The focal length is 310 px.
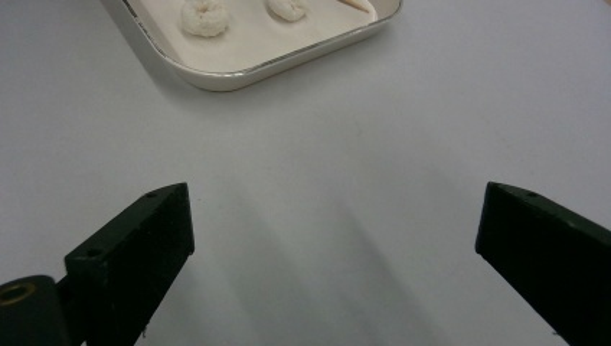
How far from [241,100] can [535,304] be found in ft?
0.438

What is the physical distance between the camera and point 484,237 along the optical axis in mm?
87

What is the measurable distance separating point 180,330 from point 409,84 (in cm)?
16.8

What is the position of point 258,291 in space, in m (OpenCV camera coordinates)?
(-0.017, 0.044, 0.115)

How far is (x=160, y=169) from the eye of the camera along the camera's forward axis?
12.7 cm

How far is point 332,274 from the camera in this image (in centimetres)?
12.4

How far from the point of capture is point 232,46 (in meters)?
0.162

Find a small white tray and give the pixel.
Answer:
[216, 71]

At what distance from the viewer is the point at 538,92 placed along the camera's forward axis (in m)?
0.210

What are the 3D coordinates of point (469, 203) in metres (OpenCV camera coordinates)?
(0.082, 0.016, 0.155)

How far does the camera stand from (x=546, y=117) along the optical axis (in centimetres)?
20.0

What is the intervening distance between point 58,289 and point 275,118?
0.367ft

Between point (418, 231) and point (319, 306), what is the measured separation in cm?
5.7

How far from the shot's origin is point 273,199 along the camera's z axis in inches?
5.23

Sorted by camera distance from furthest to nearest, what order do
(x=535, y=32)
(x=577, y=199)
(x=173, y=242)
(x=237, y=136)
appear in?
1. (x=535, y=32)
2. (x=577, y=199)
3. (x=237, y=136)
4. (x=173, y=242)

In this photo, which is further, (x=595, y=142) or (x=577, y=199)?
(x=595, y=142)

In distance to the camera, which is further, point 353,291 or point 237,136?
point 237,136

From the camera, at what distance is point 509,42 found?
229 millimetres
